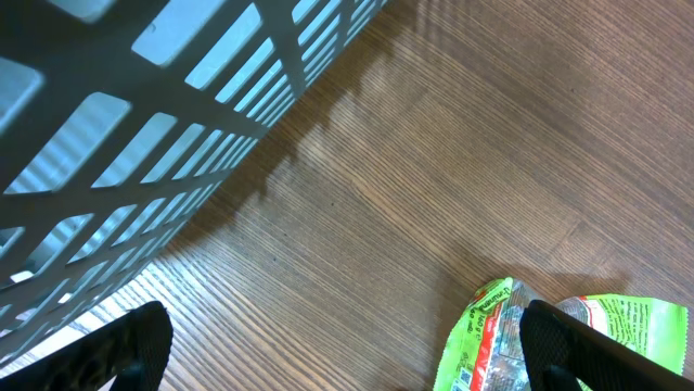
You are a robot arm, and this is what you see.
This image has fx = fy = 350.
Operator: What lateral offset separates the pale green packet at column 642, row 322 from the gripper's fingertips (millimeters)? Format: JSON Positive means right.
Robot: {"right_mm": 225}
Operator: Determine the axial distance between the fingertips and the pale green packet at column 642, row 322. Answer in millimeters. Format: JSON
Robot: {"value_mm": 126}
Operator: Looking at the wrist camera feed, what's the up/down separation between the pale green packet at column 642, row 322 and the gripper's pointing line (millimeters)? Format: JSON Count down as positive.
Robot: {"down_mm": 131}
